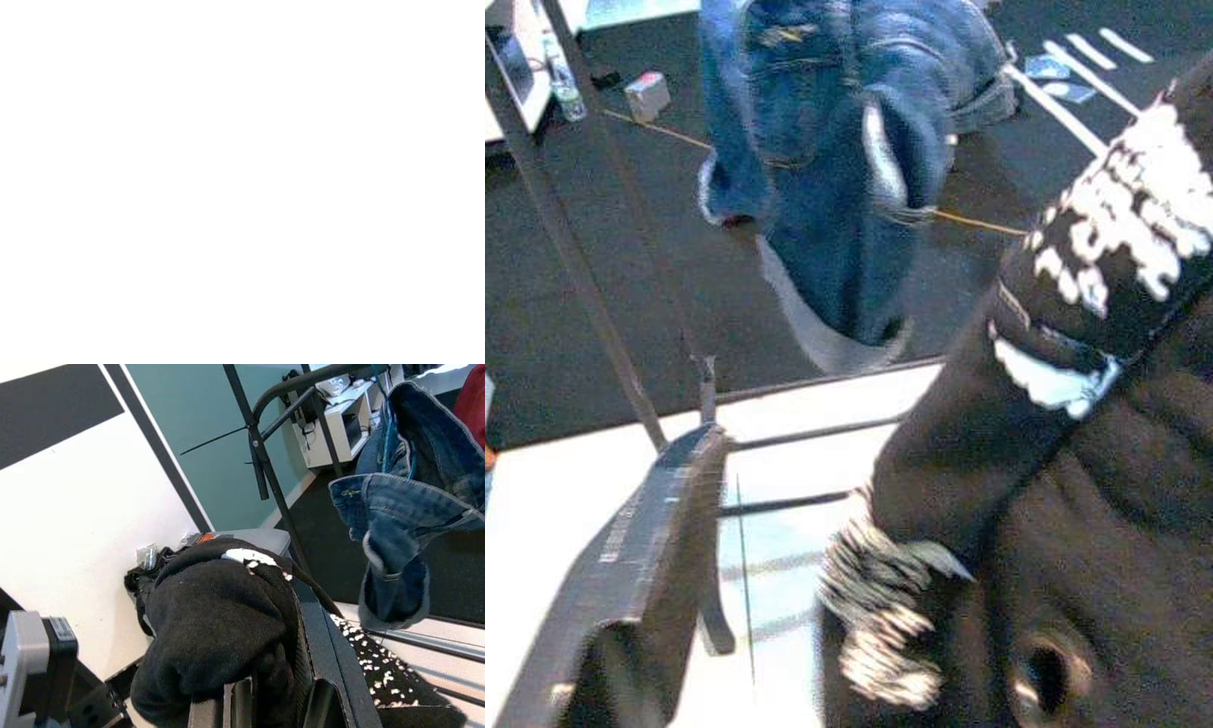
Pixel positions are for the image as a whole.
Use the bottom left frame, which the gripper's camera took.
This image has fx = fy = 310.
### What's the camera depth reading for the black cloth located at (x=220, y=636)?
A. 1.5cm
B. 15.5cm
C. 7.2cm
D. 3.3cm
C

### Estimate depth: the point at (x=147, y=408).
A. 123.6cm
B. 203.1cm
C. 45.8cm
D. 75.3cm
A

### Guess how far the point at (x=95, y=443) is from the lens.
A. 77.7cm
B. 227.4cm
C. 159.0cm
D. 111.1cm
D

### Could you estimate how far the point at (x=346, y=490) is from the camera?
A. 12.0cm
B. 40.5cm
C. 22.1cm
B

